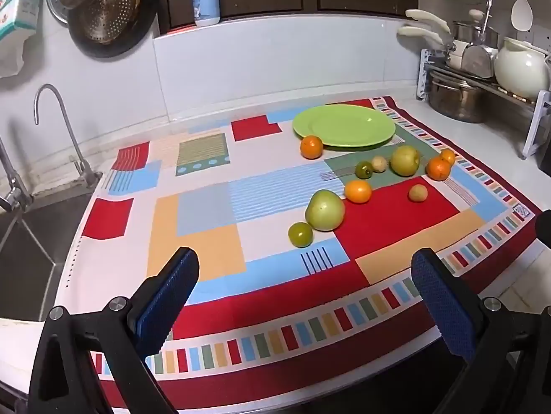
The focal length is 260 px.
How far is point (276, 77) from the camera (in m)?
0.59
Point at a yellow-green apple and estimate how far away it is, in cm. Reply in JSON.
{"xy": [405, 160], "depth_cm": 38.2}
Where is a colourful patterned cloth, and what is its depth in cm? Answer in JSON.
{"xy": [207, 218], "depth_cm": 34.0}
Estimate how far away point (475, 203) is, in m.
0.34
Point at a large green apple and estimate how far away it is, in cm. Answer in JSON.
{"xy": [325, 210], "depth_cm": 29.4}
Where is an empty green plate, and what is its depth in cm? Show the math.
Location: (344, 125)
Opposite edges: (292, 127), (395, 127)
Size in the image = 395 - 292 = 103 px
True size ≈ 22.0 cm
Distance from the camera = focal length * true size / size in the image = 260 * 22.0 / 103 = 55.5 cm
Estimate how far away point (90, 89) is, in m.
0.42
